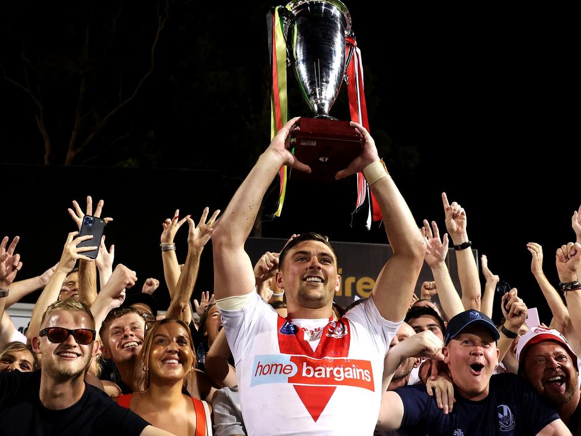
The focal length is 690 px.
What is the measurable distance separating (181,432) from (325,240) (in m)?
1.41

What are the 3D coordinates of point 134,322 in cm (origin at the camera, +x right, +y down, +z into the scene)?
(-107, 72, 481)

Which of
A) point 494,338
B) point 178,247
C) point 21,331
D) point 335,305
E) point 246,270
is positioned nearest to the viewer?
point 246,270

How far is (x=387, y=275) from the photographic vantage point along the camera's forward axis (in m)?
3.61

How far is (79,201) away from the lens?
11.8 metres

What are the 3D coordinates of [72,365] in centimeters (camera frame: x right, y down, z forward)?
(-115, 78, 373)

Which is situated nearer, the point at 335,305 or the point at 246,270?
the point at 246,270

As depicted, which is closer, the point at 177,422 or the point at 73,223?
the point at 177,422

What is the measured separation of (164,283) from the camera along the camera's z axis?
424 inches

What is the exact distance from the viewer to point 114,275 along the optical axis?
5363 mm

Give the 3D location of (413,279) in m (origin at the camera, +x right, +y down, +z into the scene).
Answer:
(0.64, 0.32, 3.57)

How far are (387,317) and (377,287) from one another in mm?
171

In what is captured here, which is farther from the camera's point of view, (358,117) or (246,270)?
(358,117)

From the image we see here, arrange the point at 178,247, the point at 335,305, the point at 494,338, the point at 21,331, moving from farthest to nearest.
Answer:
1. the point at 178,247
2. the point at 21,331
3. the point at 335,305
4. the point at 494,338

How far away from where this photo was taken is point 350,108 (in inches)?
185

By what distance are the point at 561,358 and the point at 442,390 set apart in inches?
34.9

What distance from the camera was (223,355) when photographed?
445 centimetres

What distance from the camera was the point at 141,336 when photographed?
15.7ft

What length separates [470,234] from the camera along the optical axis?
27701mm

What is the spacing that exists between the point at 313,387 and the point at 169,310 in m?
2.43

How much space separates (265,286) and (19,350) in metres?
1.73

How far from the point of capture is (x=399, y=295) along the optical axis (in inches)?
141

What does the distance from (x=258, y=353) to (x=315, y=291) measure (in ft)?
1.50
